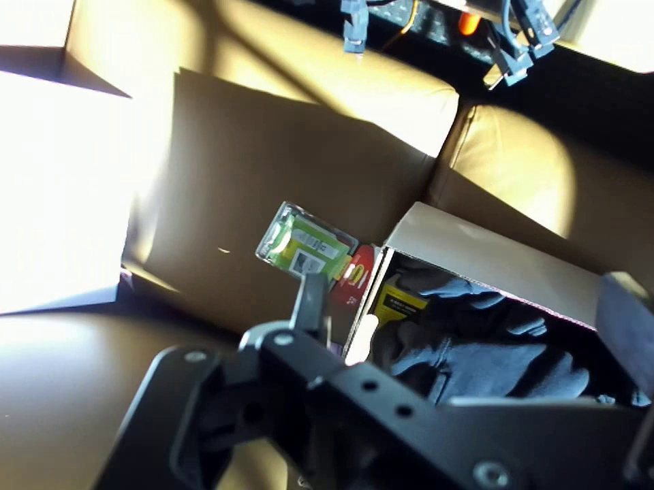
Next, the distance between the black label @ (400, 303) and point (356, 414). Reply in plain English. -> Approximately 594 millimetres.
Next, the distance between point (345, 217) and the couch @ (241, 163). Reply in plain English. -> Approximately 167 millimetres.
Next, the distance between point (242, 413) and the box @ (499, 263). Reply in plain English. -> Approximately 506 millimetres.
Next, the distance between point (558, 214) and point (463, 145). Reply in plain English. -> Approximately 172 millimetres.
Next, the distance between point (263, 266) and point (50, 408). Reply in plain English. -> Approximately 314 millimetres.
Estimate how far from the lens the couch @ (241, 163) is. Reply in plain English. -> Depth: 730 millimetres.
I want to know how far point (356, 414) is from the camera. Reply in plain English. -> It's 85 millimetres away.
